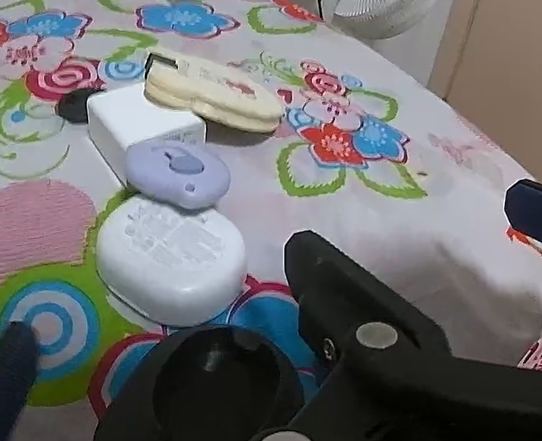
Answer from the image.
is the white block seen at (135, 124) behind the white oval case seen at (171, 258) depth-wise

yes

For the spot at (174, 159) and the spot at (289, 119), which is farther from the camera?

spot at (289, 119)

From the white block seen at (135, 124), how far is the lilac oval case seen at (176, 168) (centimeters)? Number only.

4.3

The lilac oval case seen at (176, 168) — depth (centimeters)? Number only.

15.1

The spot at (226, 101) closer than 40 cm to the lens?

yes

